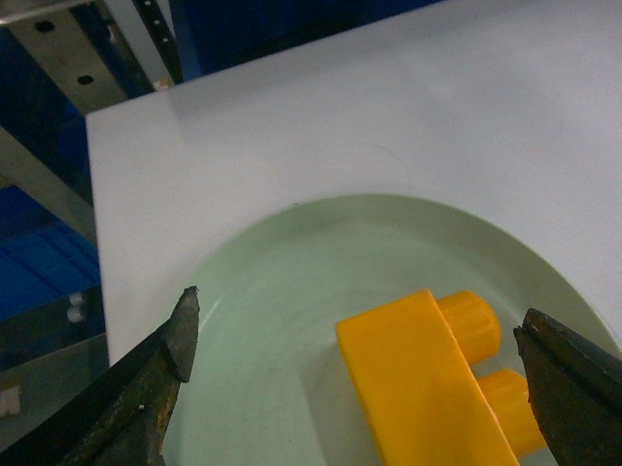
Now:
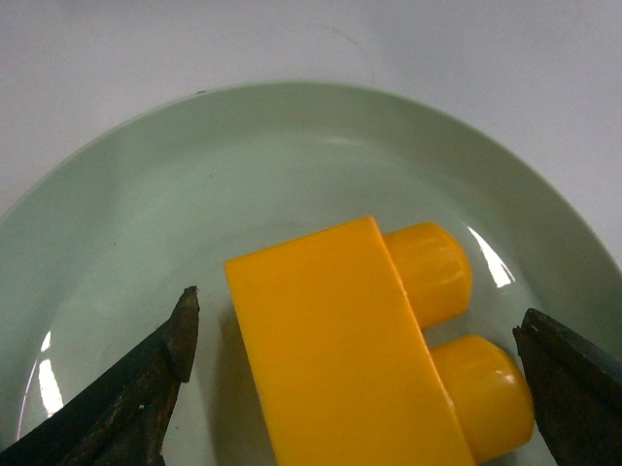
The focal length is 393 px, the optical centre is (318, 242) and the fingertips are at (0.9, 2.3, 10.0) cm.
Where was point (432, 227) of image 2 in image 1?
[469, 294]
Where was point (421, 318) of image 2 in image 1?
[468, 357]
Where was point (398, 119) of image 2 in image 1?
[434, 217]
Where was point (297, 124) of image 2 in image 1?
[362, 222]
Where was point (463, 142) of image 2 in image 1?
[482, 232]
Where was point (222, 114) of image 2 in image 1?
[309, 217]
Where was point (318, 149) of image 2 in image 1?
[378, 238]
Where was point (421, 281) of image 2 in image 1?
[465, 331]
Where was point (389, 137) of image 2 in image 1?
[429, 229]
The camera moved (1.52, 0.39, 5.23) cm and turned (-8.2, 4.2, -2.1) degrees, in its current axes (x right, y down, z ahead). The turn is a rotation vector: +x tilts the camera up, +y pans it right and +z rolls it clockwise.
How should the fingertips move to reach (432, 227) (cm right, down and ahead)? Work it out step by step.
In image 1: (469, 294)
Lens distortion: small
Without the rotation = (469, 294) rotated by (8.2, -4.2, 2.1) degrees = (435, 242)
Shift in y = 242 - 227 = 15 px
Pixels from centre = 242 - 242 = 0 px
Depth = (focal length × move down - pixels from centre × move ahead) / shift = (393 × 0.39 - 0 × 5.23) / 15 = (153.27 - 0) / 15 = 153.27 / 15 = 10.2 cm
Right of the camera = (x - centre x) × depth / focal length = (432 - 318) × 10.2 / 393 = 3.0 cm
Down from the camera = (y - centre y) × depth / focal length = (227 - 242) × 10.2 / 393 = -0.4 cm
Offset = (right, down, depth) - fingertips = (3.0, -0.4, 10.2) - (0.9, 2.3, 10.0) = (2.1, -2.7, 0.2) cm
Is that point where the fingertips would close? no
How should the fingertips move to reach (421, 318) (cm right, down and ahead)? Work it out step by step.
In image 1: (468, 357)
Lens distortion: small
Without the rotation = (468, 357) rotated by (8.2, -4.2, 2.1) degrees = (429, 301)
Shift in y = 301 - 318 = -17 px
Pixels from centre = 301 - 242 = 59 px
Depth = (focal length × move down - pixels from centre × move ahead) / shift = (393 × 0.39 - 59 × 5.23) / (-17) = (153.27 - 308.57) / (-17) = -155.3 / (-17) = 9.1 cm
Right of the camera = (x - centre x) × depth / focal length = (421 - 318) × 9.1 / 393 = 2.4 cm
Down from the camera = (y - centre y) × depth / focal length = (318 - 242) × 9.1 / 393 = 1.8 cm
Offset = (right, down, depth) - fingertips = (2.4, 1.8, 9.1) - (0.9, 2.3, 10.0) = (1.5, -0.5, -0.9) cm
Is that point where the fingertips would close? yes
